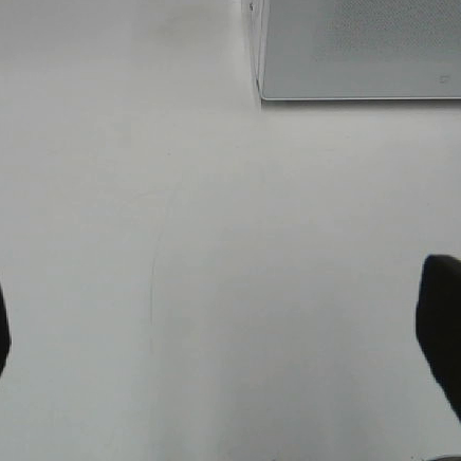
how much distance between gripper fingers and the microwave @ [348, 26]
Answer:
My estimate: 15.2 inches.
